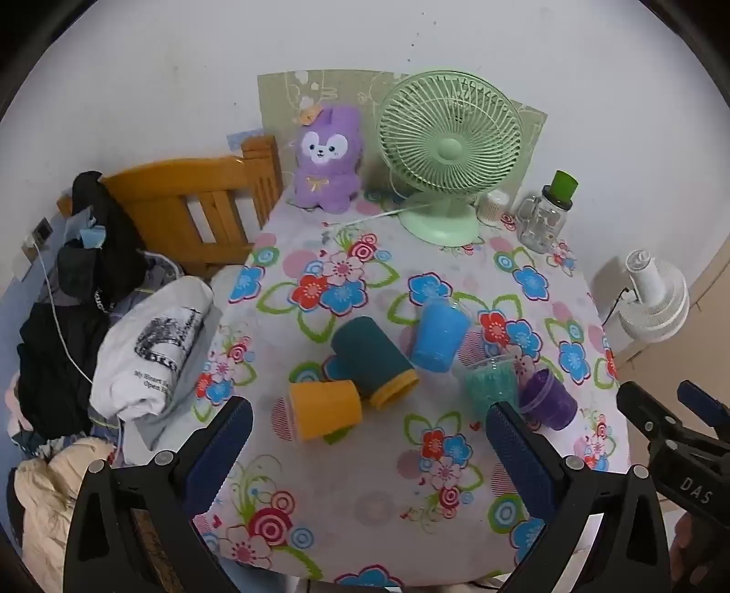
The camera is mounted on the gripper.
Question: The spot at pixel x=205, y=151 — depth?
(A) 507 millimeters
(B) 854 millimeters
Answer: (A) 507 millimeters

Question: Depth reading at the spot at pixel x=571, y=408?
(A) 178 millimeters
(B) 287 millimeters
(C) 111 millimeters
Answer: (B) 287 millimeters

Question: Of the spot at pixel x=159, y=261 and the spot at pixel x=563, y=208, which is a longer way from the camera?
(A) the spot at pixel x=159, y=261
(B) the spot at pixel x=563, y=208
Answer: (A) the spot at pixel x=159, y=261

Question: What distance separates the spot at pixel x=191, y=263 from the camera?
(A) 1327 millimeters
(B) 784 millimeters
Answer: (B) 784 millimeters

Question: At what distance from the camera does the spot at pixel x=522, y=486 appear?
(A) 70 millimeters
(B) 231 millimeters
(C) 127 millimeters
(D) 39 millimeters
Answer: (A) 70 millimeters

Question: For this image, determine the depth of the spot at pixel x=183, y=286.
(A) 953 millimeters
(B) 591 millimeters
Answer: (B) 591 millimeters

